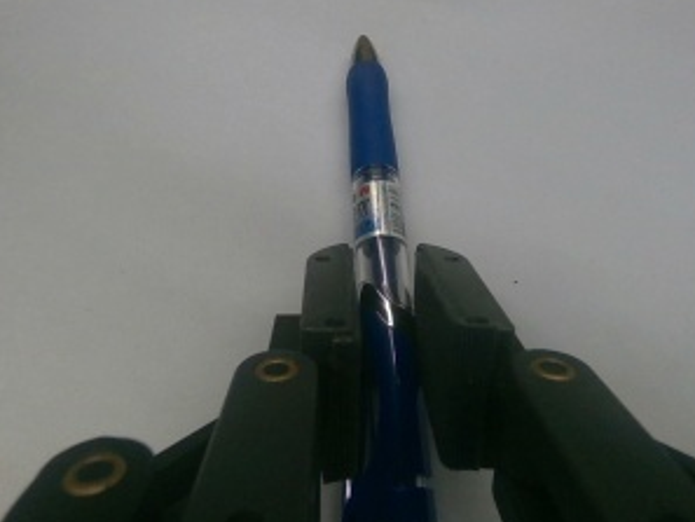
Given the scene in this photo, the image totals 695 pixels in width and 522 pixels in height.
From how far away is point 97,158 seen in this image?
134 mm

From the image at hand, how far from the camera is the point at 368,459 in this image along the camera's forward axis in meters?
0.080

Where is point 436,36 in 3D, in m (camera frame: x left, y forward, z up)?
(-0.028, 0.163, 0.072)

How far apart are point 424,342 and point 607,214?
72 mm

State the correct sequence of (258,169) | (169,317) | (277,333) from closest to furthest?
(277,333) < (169,317) < (258,169)

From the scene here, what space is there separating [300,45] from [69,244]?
0.302 ft

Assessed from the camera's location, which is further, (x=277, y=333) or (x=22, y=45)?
(x=22, y=45)

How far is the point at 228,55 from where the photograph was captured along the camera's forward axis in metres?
0.157

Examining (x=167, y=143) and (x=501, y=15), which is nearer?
(x=167, y=143)

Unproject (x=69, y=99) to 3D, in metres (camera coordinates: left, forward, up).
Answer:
(0.082, 0.145, 0.048)

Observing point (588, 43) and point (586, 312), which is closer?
point (586, 312)

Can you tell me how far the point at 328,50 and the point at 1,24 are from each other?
11.0 centimetres

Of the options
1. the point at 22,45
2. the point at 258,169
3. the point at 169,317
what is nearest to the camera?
the point at 169,317

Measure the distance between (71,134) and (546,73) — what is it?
5.51 inches

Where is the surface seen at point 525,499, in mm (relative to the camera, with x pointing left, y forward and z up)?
(-22, 64, -30)

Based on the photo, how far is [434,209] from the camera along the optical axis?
128mm

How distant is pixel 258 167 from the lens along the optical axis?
13.3 centimetres

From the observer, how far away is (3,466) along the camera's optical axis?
0.307 ft

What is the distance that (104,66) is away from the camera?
153mm

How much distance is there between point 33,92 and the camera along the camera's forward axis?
14.6cm

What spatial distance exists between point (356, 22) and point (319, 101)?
0.040m

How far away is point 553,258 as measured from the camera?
12.1 cm

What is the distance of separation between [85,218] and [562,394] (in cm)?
11.3
